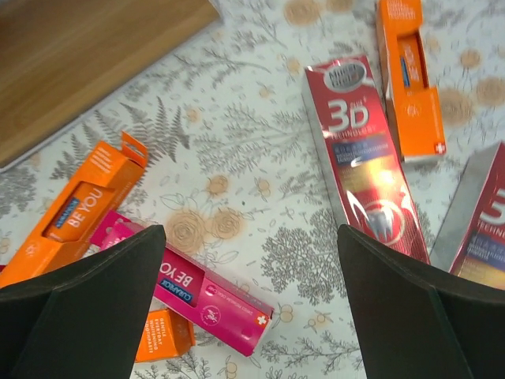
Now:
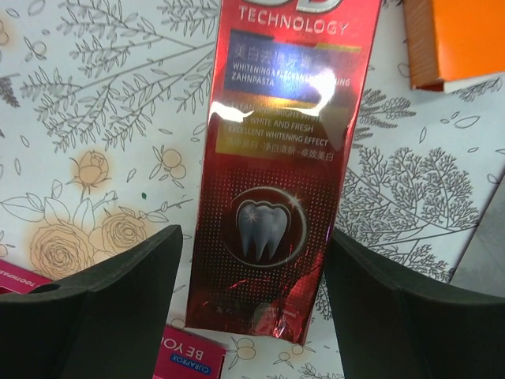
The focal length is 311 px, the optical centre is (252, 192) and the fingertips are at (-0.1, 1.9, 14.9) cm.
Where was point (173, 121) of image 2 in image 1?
[268, 166]
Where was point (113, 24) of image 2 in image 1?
[248, 119]
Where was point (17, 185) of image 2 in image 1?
[173, 188]
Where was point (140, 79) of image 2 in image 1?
[255, 144]
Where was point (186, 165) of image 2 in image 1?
[271, 189]
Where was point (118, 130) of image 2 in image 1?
[238, 167]
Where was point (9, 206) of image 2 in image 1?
[164, 199]
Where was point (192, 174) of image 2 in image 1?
[273, 194]
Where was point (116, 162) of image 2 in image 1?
[232, 183]
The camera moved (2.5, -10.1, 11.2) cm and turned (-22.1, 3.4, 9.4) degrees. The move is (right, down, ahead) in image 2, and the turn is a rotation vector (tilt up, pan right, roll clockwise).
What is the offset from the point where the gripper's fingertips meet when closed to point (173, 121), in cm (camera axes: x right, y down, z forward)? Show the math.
Same point in image 1: (268, 166)
Lens distortion: small
Corrected for the turn = (268, 166) rotated by (22.1, -3.4, -9.4) degrees = (234, 34)
Parallax in y = 34 - 121 = -87 px
Pixels from centre = 34 - 192 = -158 px
Depth = (focal length × move down - pixels from centre × move ahead) / parallax = (311 × (-10.1) - (-158) × 11.2) / (-87) = (-3141.1 - (-1769.6)) / (-87) = -1371.5 / (-87) = 15.8 cm
Right of the camera = (x - centre x) × depth / focal length = (173 - 252) × 15.8 / 311 = -4.0 cm
Down from the camera = (y - centre y) × depth / focal length = (121 - 192) × 15.8 / 311 = -3.6 cm
Offset = (right, down, depth) - fingertips = (-4.0, -3.6, 15.8) - (-0.1, 1.9, 14.9) = (-3.9, -5.5, 0.9) cm
Between the fingers? no
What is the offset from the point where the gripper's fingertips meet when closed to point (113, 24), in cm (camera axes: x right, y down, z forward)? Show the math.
Same point in image 1: (248, 119)
Lens distortion: small
Corrected for the turn = (248, 119) rotated by (22.1, -3.4, -9.4) degrees = (201, -24)
Parallax in x = 201 - 113 = 88 px
Pixels from centre = 201 - 252 = -51 px
Depth = (focal length × move right - pixels from centre × move ahead) / parallax = (311 × 2.5 - (-51) × 11.2) / 88 = (777.5 - (-571.2)) / 88 = 1348.7 / 88 = 15.3 cm
Right of the camera ≈ -7.0 cm
Down from the camera ≈ -8.4 cm
Offset = (right, down, depth) - fingertips = (-7.0, -8.4, 15.3) - (-0.1, 1.9, 14.9) = (-6.9, -10.3, 0.4) cm
Between the fingers? no
